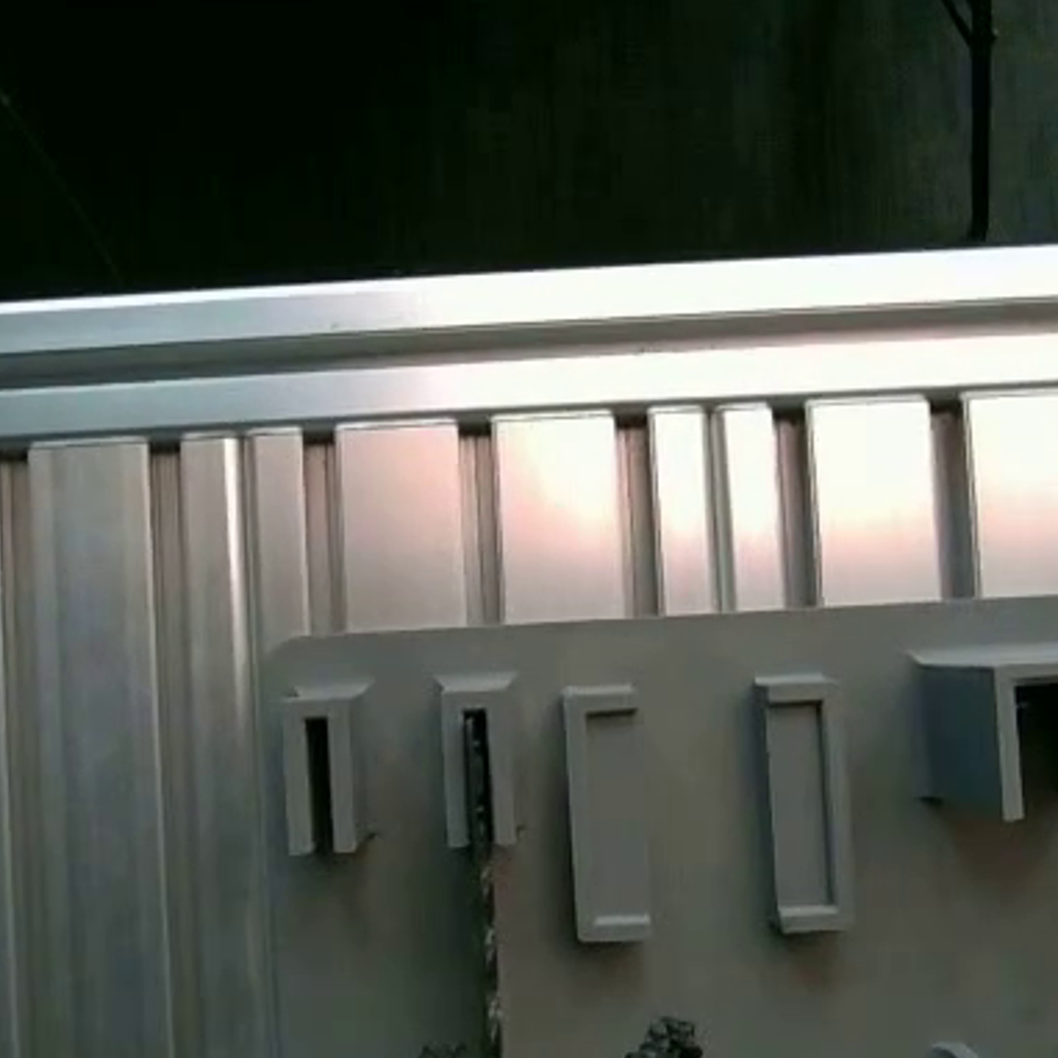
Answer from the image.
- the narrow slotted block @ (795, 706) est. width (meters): 0.020
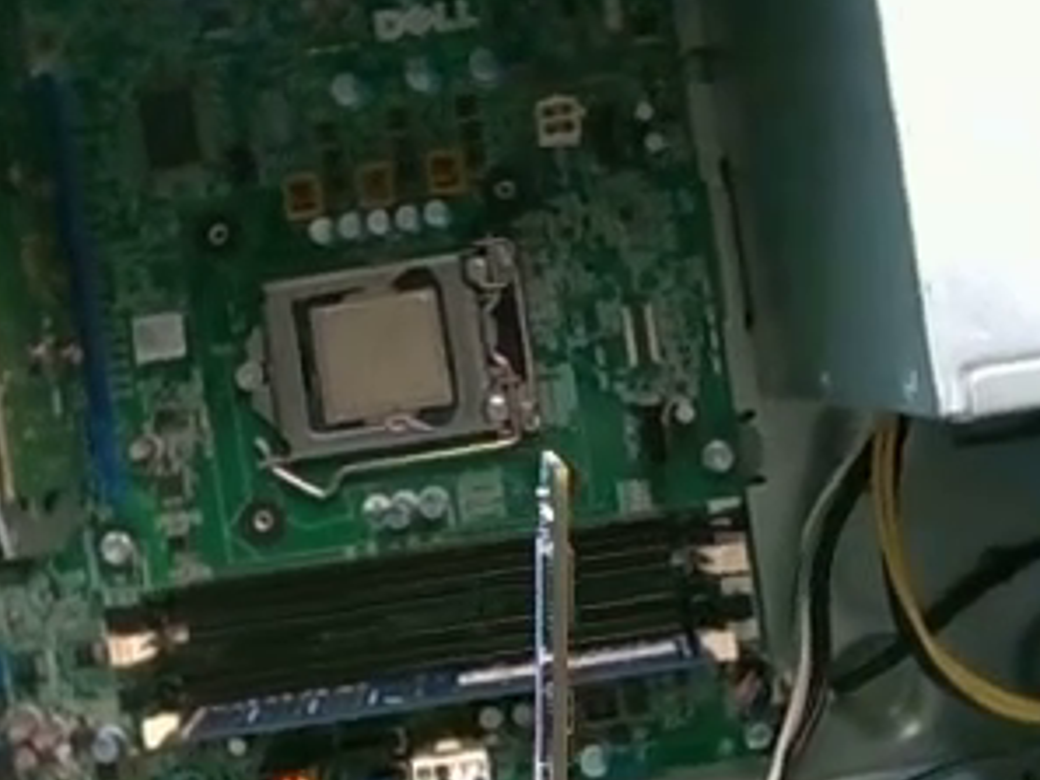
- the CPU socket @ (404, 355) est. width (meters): 0.047
